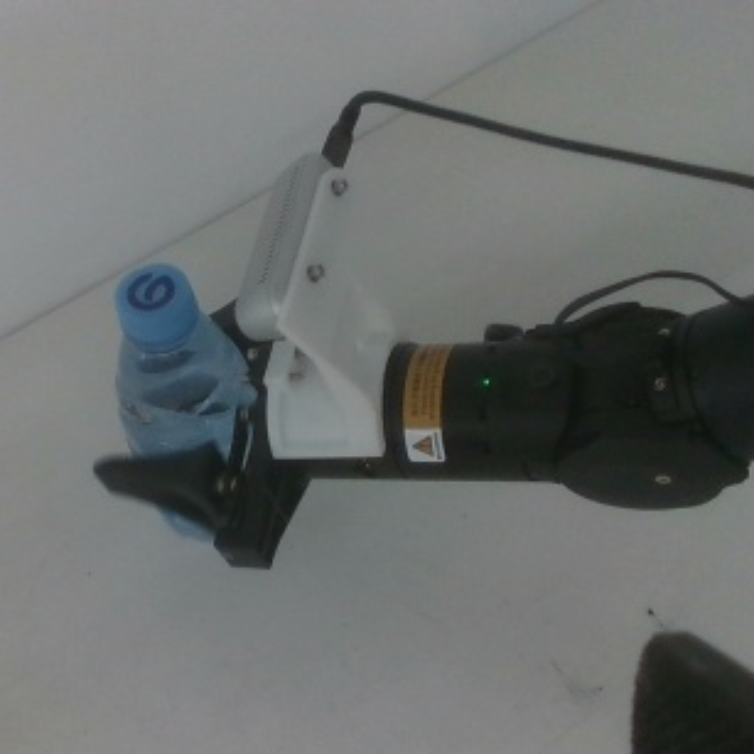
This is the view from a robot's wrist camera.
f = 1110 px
Question: Along whichever side is longest, how long is the bottle at (x=182, y=384), in centimetres? Digits only.
Answer: 7.4

Question: How wide is the bottle at (x=182, y=384), for grasping purposes, in centimetres? Digits only.
Answer: 5.1

Question: What's the range from the camera to the bottle at (x=182, y=384), in centimetres? Digits only.
Answer: 44.8

